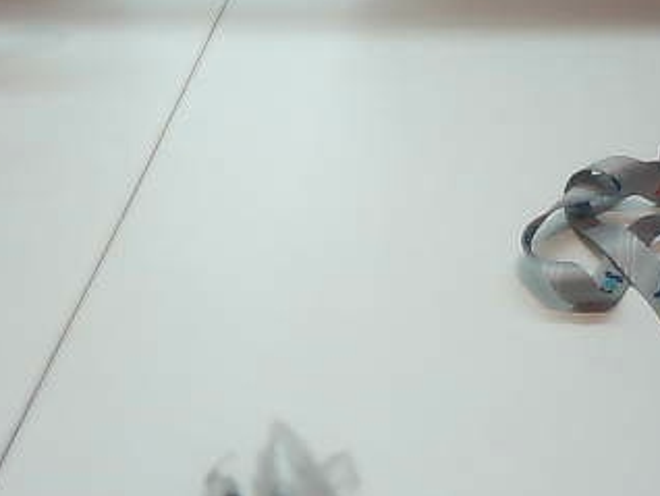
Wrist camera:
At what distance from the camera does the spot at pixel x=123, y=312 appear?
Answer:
39.1 centimetres
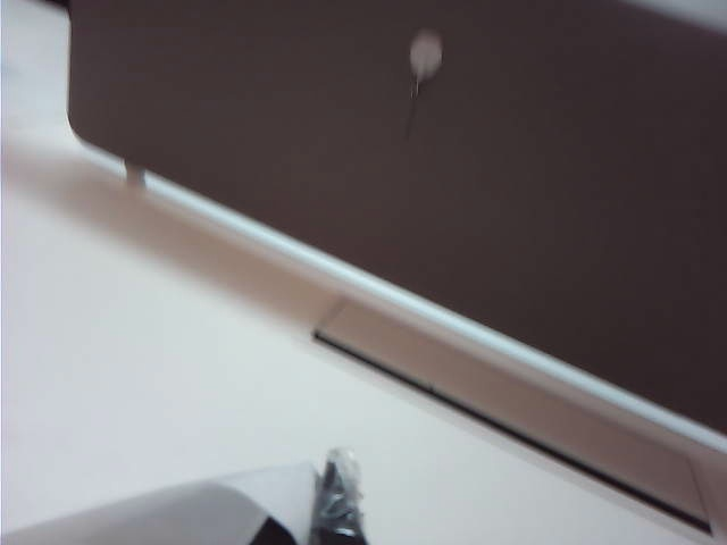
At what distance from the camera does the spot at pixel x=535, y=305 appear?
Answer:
53.0 centimetres
